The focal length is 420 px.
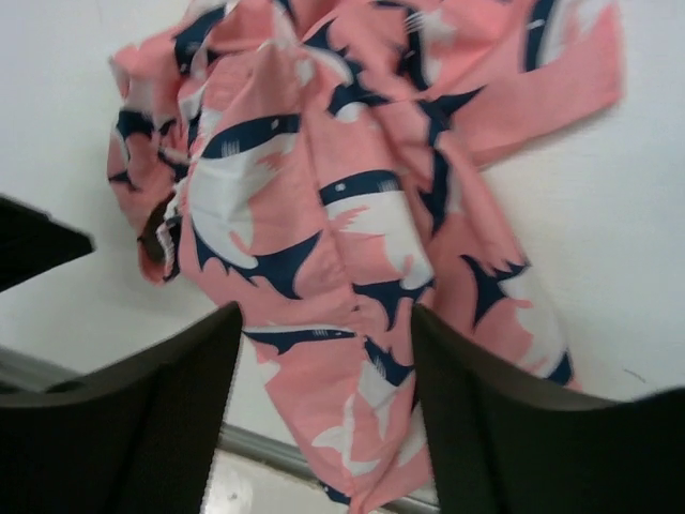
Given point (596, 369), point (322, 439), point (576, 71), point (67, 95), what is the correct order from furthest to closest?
point (67, 95) → point (322, 439) → point (596, 369) → point (576, 71)

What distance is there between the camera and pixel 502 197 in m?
0.29

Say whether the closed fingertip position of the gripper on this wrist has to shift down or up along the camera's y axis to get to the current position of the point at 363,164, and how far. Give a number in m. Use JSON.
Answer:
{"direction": "up", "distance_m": 0.074}

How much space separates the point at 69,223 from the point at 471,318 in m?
0.42

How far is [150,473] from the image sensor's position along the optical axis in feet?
0.26

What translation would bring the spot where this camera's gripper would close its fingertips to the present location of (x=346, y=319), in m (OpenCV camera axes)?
(0.009, 0.022, 0.136)

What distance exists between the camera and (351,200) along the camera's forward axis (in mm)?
250

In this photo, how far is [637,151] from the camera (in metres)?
0.26

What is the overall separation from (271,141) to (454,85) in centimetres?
12.1

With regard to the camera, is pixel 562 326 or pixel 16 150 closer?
pixel 562 326

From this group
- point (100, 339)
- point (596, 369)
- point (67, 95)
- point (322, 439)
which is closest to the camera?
point (596, 369)

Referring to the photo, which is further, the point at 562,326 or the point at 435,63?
the point at 562,326

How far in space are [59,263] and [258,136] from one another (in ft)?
0.50

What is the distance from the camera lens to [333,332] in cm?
29.5

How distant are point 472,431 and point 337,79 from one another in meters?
0.21

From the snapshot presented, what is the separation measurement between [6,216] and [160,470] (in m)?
0.23

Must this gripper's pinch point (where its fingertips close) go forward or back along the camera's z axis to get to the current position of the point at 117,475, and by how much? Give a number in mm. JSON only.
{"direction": "back", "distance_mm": 82}

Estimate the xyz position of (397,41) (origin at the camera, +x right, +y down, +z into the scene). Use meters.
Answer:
(0.032, -0.131, 0.245)

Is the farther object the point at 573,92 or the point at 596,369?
the point at 596,369

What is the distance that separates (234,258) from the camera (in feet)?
0.86

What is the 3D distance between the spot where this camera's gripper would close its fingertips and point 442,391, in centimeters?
5.8

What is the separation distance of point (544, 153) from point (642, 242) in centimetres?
8.5

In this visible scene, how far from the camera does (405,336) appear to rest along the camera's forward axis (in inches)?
10.62

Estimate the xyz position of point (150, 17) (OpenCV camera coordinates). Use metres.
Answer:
(-0.168, -0.214, 0.361)

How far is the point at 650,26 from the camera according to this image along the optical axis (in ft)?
0.81

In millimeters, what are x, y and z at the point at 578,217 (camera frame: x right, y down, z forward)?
(158, -30, 278)

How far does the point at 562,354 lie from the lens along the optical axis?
27.8 cm
